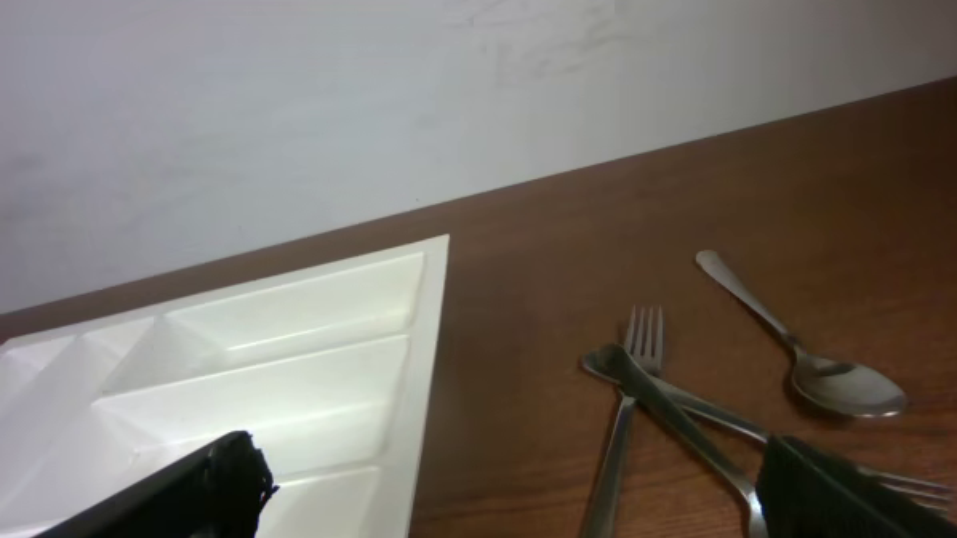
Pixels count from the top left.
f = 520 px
From the middle of the image, which direction, right or left, should a sideways sweep go so that it reaches the border having never met the spoon at pixel (840, 385)?
=> Left.
In standard pixel coordinates, does the fork at pixel (599, 519) have a larger x-coordinate than the spoon at pixel (840, 385)?
=> No.
To move the thin metal handle at pixel (709, 261) away from the middle of the image, do I slide it right or left?
=> Right.
Cropping slivers off the image's lower edge, which object is lost sooner, the fork at pixel (599, 519) or the spoon at pixel (840, 385)?
=> The fork.
